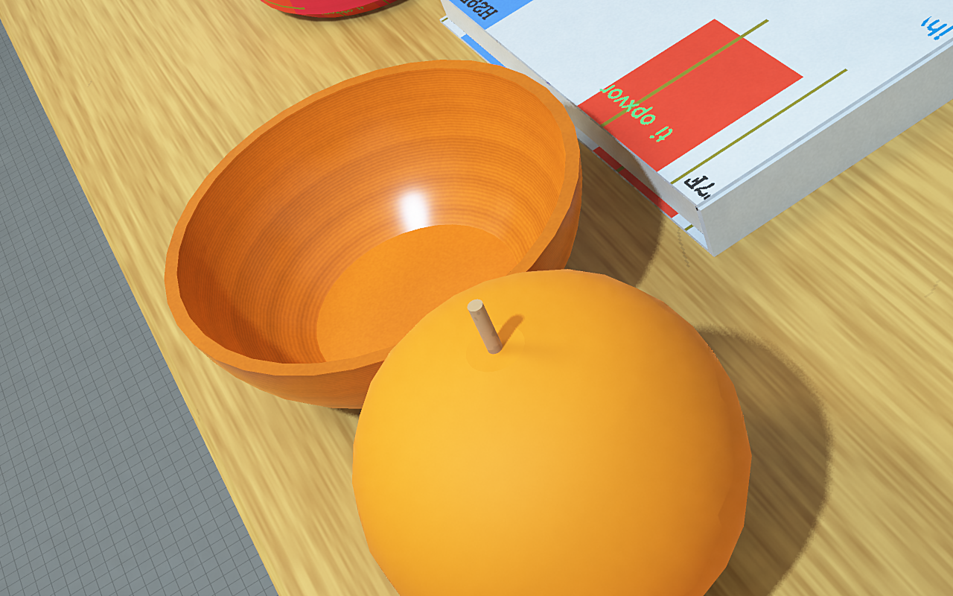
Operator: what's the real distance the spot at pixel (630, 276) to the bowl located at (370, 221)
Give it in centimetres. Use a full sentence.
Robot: Measured in 3D, the distance from the spot at pixel (630, 276) to the bowl located at (370, 221) is 6.7 centimetres.
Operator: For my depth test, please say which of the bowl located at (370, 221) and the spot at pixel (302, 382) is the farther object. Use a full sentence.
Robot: Between the bowl located at (370, 221) and the spot at pixel (302, 382), the one lying at greater depth is the bowl located at (370, 221).
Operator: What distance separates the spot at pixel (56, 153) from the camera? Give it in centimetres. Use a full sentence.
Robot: The range from the camera to the spot at pixel (56, 153) is 216.9 centimetres.
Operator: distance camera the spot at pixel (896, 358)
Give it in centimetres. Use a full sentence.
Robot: Seen from the camera, the spot at pixel (896, 358) lies at a depth of 28.1 centimetres.
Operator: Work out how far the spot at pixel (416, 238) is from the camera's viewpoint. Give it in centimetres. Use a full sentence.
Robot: The camera sees the spot at pixel (416, 238) at a depth of 34.4 centimetres.
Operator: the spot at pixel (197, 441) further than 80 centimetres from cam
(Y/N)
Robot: Y
